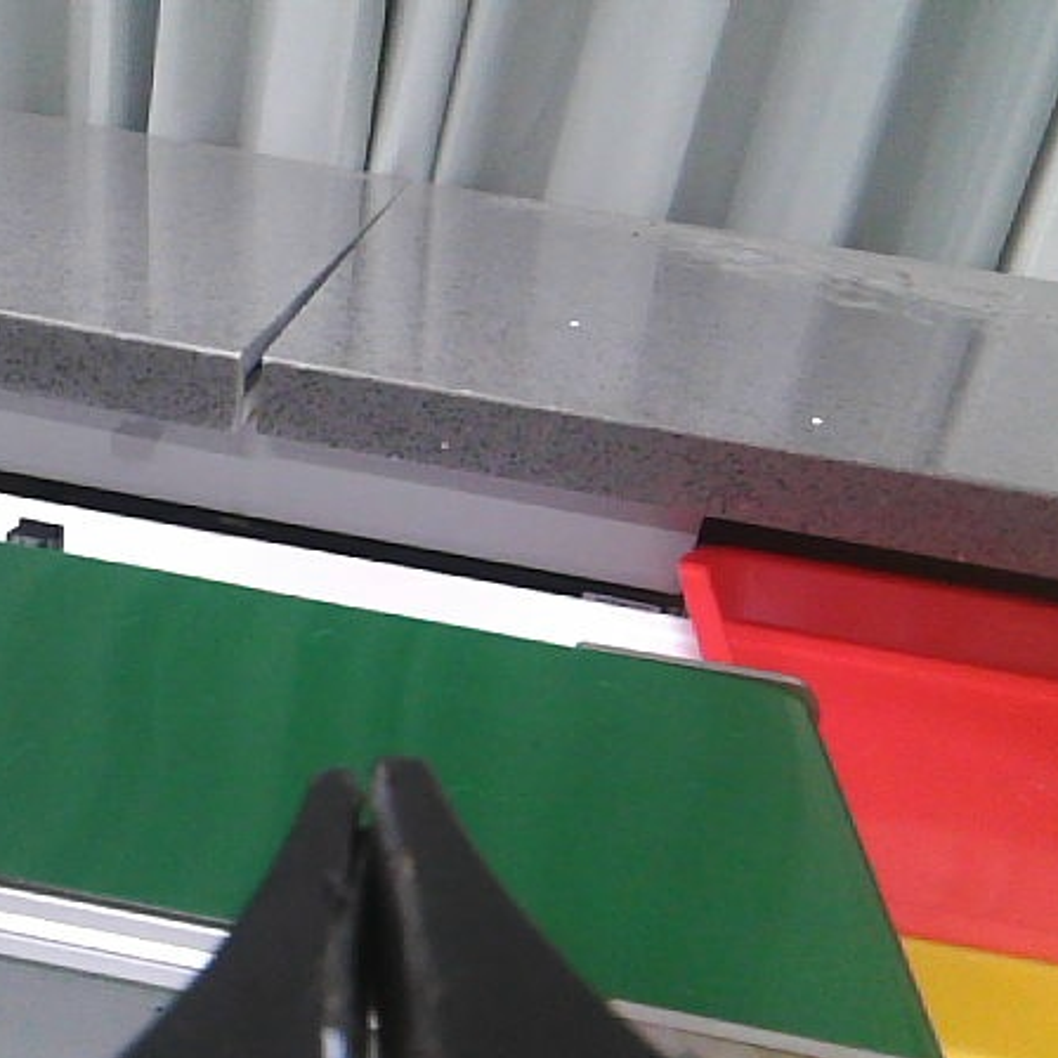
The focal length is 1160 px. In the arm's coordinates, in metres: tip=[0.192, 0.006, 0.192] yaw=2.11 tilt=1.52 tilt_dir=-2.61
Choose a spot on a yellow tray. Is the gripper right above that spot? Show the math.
Yellow tray: pixel (1028, 1040)
Spot straight below the gripper: below the picture
Offset right in the picture ≈ 0.208 m
Offset up in the picture ≈ 0.157 m
Picture right, in the arm's axes = (cos(yaw), sin(yaw)) = (cos(2.11), sin(2.11)) = (-0.513, 0.858)
Picture up, in the arm's axes = (-sin(yaw), cos(yaw)) = (-0.858, -0.513)
Move = offset right · picture right + offset up · picture up = 0.208 · (-0.513, 0.858) + 0.157 · (-0.858, -0.513) = (-0.241, 0.098) m
New position = tip + move = (0.192, 0.006) + (-0.241, 0.098) = (-0.049, 0.104) m
Distance to move = √((-0.241)² + 0.098²) = 0.260 m
Lined up (within 0.02 m)? 0.260 ≥ 0.02, so no
